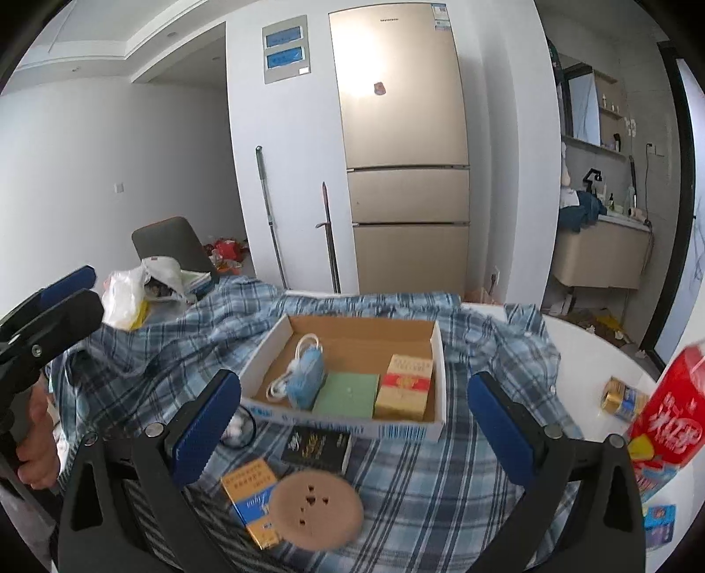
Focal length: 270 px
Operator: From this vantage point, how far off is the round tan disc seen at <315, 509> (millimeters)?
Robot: It's roughly 174 millimeters from the lens.
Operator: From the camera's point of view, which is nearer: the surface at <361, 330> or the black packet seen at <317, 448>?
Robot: The nearer one is the black packet seen at <317, 448>.
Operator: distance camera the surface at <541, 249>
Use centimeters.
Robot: It's about 110.1 centimeters away.
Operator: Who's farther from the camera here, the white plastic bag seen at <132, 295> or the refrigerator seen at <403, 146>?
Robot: The refrigerator is deeper.
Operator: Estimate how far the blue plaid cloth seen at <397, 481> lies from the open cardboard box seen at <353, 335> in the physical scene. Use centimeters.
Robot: About 24.2 centimeters.
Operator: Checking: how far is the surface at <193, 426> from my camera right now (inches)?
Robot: Roughly 2.6 inches.
